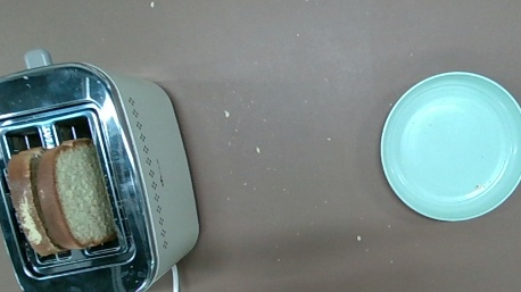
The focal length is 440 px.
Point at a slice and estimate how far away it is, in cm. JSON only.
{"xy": [74, 199], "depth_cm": 41.7}
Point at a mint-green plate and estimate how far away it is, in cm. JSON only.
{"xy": [455, 139], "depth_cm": 60.2}
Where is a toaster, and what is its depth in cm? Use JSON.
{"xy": [46, 105], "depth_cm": 43.2}
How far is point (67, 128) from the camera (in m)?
0.457
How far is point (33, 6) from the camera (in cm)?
59.8
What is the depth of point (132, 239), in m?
0.451
